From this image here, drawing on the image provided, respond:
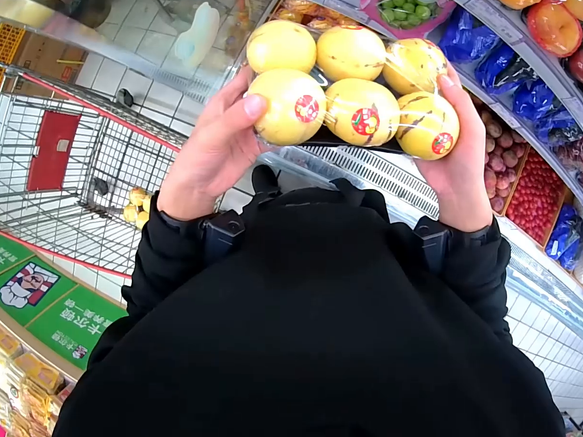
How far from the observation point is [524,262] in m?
0.882

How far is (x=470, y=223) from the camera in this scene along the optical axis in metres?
0.259

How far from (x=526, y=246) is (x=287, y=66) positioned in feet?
3.683

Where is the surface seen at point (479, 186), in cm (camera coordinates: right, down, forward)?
(17.3, -3.3, 23.3)

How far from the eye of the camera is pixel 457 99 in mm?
214

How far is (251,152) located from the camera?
0.921ft

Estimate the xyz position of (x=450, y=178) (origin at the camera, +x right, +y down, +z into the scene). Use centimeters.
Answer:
(15.1, -4.1, 25.0)

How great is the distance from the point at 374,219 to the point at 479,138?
16.8cm

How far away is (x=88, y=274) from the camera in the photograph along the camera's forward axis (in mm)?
1528

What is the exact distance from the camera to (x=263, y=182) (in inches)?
56.56

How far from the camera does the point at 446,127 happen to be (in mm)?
213

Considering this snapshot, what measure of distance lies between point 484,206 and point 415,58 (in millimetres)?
156

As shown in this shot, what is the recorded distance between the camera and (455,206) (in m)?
0.264

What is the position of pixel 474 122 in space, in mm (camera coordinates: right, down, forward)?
(159, -89, 213)

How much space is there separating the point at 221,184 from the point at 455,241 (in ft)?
0.805

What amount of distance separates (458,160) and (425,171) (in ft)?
0.152

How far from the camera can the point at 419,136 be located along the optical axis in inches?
8.71
